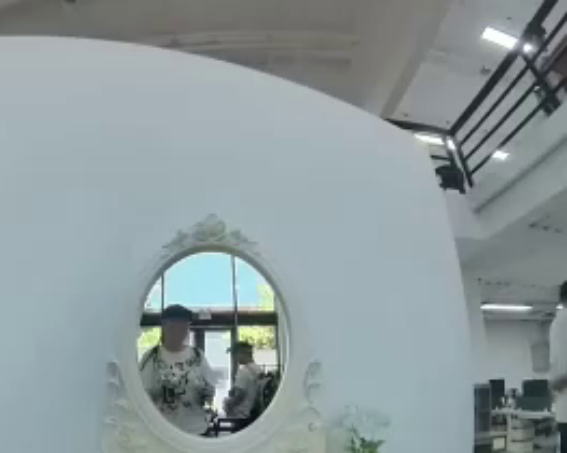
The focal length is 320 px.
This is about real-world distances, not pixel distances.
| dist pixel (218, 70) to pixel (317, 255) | 0.866 m |
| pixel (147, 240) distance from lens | 0.984 m |
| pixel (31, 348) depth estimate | 0.753 m |
